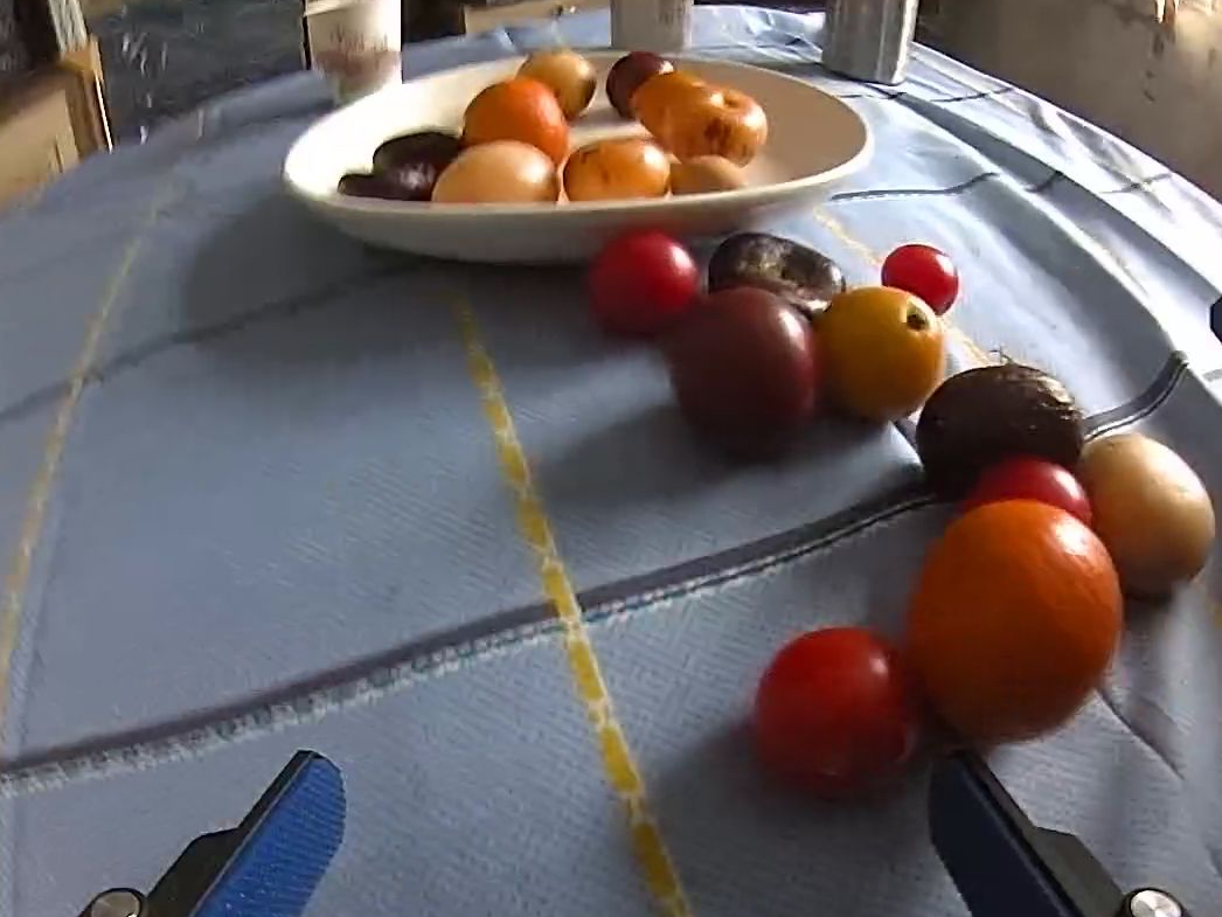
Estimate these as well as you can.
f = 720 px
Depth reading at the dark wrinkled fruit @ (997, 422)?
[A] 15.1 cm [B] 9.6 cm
A
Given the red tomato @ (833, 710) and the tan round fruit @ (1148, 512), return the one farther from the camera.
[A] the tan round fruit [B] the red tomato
A
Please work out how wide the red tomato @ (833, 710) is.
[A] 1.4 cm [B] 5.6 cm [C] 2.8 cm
C
